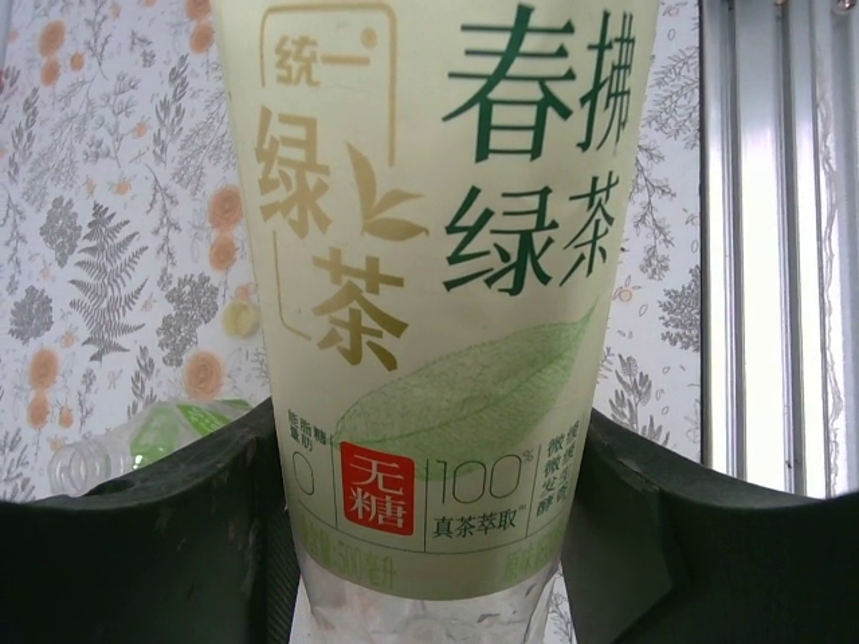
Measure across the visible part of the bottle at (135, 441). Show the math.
True size ≈ 10.9 cm
Endpoints: (50, 482), (220, 401)
Size in the image = √((220 − 50)² + (482 − 401)²) = 188 px
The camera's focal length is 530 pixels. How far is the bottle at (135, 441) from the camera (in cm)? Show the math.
Depth = focal length × true size / size in the image = 530 × 10.9 / 188 = 30.7 cm
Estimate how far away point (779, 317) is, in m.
0.312
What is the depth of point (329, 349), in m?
0.076
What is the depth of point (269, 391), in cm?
42.2
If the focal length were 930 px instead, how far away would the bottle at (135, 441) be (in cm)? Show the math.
Depth = focal length × true size / size in the image = 930 × 10.9 / 188 = 53.9 cm
